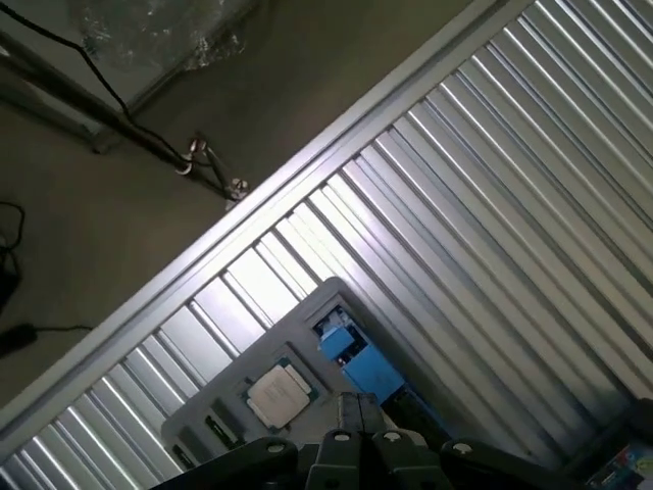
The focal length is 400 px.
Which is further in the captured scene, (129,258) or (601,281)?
(129,258)

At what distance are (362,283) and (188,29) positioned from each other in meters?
1.029

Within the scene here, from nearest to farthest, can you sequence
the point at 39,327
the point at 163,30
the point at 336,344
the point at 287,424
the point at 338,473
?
1. the point at 338,473
2. the point at 336,344
3. the point at 287,424
4. the point at 163,30
5. the point at 39,327

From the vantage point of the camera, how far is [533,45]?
370 mm

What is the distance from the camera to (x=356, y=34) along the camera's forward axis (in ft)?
3.964

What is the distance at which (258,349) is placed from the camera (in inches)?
13.57

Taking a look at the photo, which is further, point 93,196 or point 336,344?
point 93,196

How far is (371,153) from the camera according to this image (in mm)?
364

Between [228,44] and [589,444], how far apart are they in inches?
47.17

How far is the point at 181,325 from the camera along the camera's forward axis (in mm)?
357

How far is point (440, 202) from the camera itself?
0.360 m

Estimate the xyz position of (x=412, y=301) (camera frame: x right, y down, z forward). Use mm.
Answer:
(77, 46, 354)

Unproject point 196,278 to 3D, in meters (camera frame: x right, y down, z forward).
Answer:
(-0.116, 0.025, 0.359)

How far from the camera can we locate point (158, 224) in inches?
46.91

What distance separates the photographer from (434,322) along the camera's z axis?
35.3 cm

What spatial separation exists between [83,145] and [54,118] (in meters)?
0.142

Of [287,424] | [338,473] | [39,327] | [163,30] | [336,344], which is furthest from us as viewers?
[39,327]

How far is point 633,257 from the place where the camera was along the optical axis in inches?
13.92

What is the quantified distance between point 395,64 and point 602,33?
2.959ft

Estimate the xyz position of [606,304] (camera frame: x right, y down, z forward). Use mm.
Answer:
(249, 49, 352)

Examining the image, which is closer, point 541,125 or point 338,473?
point 338,473

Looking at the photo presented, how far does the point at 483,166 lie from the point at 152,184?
42.34 inches

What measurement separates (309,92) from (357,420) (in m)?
1.191
